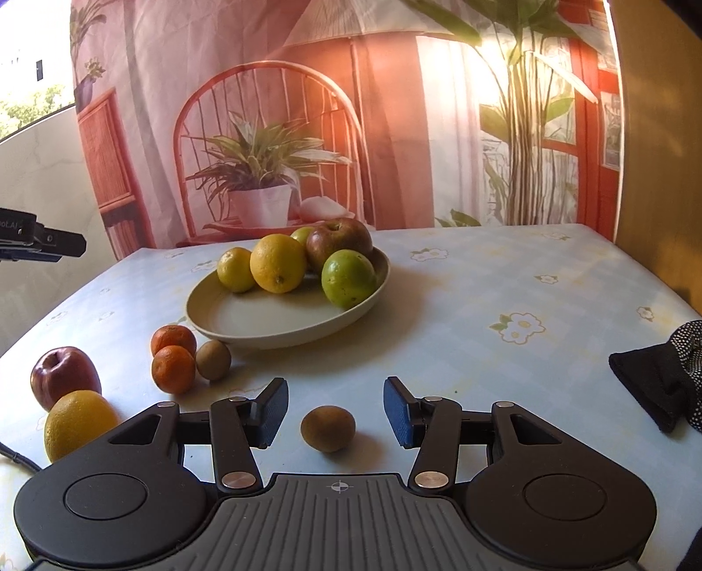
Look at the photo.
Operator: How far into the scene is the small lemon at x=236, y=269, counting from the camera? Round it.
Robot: The small lemon at x=236, y=269 sits about 0.32 meters away.
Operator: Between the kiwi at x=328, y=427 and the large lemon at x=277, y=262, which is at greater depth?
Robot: The large lemon, by depth.
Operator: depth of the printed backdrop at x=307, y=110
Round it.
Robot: Somewhere near 0.49 meters.
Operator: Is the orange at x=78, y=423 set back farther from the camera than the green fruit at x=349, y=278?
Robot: No.
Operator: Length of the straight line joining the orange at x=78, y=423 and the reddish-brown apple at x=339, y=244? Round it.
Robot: Somewhere around 0.25 meters.
